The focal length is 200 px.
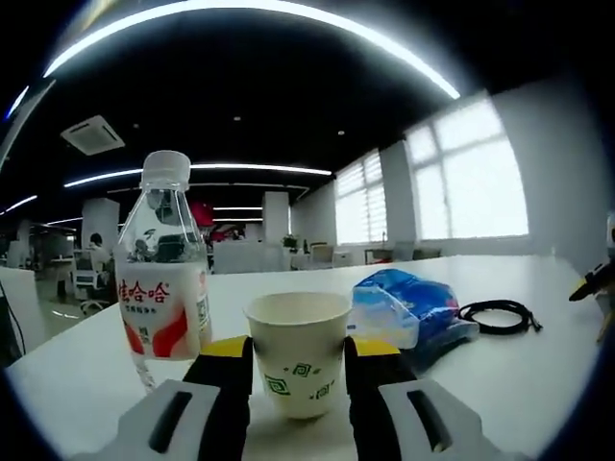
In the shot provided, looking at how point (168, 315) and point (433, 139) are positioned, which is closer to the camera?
point (168, 315)

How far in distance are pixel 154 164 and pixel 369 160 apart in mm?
4182

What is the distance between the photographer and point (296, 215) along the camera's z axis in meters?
6.832

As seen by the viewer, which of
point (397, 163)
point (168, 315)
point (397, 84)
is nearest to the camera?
point (168, 315)

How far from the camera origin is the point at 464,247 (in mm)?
1871

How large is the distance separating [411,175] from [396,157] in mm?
492

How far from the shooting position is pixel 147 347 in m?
0.071

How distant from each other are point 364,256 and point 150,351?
3526mm

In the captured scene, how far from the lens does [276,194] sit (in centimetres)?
594.1

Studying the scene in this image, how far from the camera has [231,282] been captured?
722 millimetres

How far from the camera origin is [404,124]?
260.3 cm

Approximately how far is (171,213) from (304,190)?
6507 mm

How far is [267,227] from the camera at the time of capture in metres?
5.752

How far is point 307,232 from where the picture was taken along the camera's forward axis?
642.9cm

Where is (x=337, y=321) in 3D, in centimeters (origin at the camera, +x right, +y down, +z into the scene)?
(1.8, 4.2, 10.5)

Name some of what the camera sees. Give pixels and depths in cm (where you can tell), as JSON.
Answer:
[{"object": "water bottle", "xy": [163, 264]}, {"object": "paper cup", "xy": [299, 351], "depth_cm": 9.6}, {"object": "coiled black cable", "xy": [495, 314]}, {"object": "blue packet", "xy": [408, 306]}]

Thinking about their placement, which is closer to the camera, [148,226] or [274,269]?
[148,226]

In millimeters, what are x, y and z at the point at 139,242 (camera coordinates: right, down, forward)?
(-81, -1, 77)
